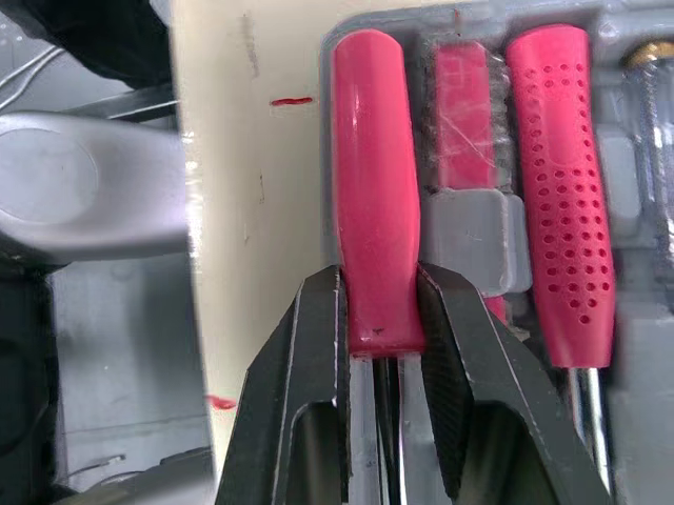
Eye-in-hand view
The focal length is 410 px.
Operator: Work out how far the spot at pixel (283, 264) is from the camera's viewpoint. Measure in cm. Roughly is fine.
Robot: 13 cm
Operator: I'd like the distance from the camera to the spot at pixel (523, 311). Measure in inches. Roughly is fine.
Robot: 4 in
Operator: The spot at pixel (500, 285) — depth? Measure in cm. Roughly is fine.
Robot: 11 cm
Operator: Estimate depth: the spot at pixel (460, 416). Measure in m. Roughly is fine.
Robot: 0.06 m
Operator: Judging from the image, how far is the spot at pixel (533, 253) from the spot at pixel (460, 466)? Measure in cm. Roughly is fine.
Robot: 7 cm
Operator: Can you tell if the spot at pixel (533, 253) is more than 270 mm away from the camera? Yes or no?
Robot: no
